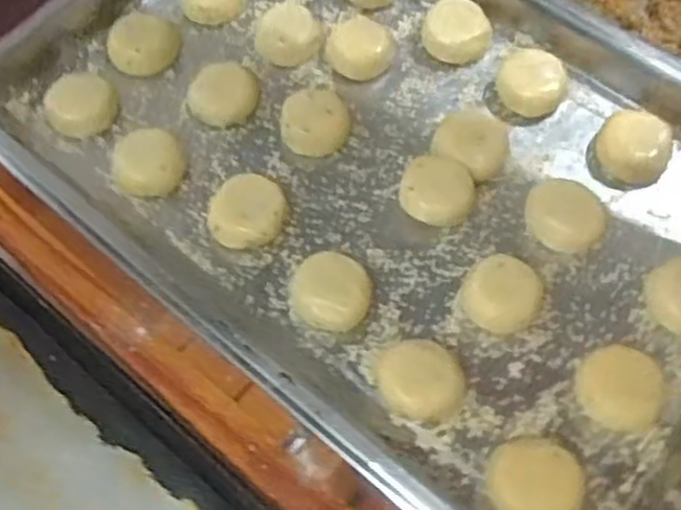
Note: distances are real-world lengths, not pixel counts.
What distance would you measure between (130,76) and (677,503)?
0.527 m

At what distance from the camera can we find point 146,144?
63.7 cm

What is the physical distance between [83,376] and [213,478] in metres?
0.136

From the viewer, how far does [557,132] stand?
67.7cm

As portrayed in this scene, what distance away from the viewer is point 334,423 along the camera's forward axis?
0.512 m

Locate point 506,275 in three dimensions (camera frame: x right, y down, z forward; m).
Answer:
(0.117, 0.014, 0.582)

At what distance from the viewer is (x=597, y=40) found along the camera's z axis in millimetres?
686

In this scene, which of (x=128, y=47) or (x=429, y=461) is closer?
(x=429, y=461)

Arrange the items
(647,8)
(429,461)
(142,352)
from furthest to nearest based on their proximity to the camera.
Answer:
(647,8) > (142,352) > (429,461)

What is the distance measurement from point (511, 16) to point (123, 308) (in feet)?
1.340

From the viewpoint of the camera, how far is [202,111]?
65.5 centimetres

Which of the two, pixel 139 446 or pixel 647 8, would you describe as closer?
pixel 139 446

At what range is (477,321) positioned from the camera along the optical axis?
1.915 ft

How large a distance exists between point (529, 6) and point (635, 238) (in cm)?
22.2

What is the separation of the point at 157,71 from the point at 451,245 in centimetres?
28.7

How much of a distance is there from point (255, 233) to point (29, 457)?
0.256 metres

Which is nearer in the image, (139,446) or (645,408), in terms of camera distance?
(645,408)

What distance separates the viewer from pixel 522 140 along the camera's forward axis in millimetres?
676

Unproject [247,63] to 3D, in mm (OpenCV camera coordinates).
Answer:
(-80, -166, 699)

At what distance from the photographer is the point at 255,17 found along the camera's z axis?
0.722 meters

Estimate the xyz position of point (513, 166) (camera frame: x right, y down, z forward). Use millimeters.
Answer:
(138, -71, 657)

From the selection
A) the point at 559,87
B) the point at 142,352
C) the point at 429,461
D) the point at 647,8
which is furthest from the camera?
the point at 647,8

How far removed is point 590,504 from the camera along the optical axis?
0.532m
